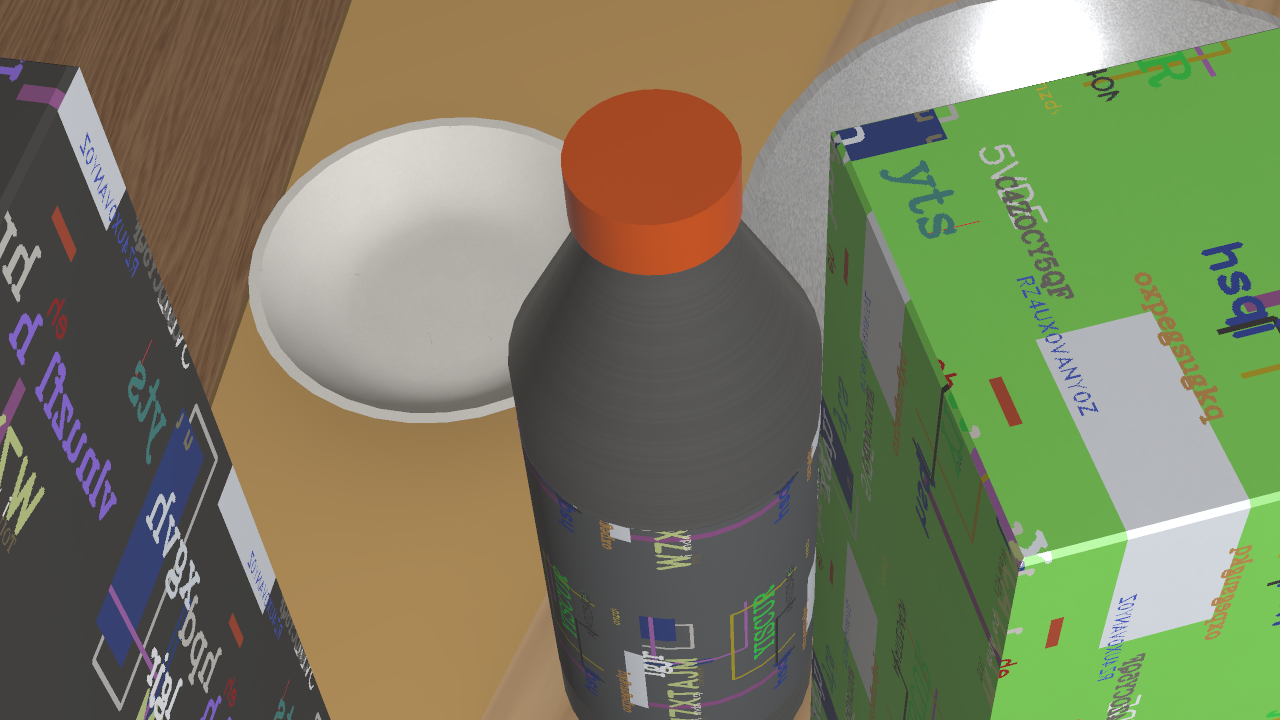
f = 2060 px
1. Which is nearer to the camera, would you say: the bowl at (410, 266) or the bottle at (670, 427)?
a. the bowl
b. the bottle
b. the bottle
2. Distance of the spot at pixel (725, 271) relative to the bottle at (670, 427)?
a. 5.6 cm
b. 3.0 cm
b. 3.0 cm
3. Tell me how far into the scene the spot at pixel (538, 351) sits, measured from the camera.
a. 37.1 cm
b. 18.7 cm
a. 37.1 cm
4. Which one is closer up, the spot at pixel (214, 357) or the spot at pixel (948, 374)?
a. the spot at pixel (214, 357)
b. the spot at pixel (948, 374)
b. the spot at pixel (948, 374)
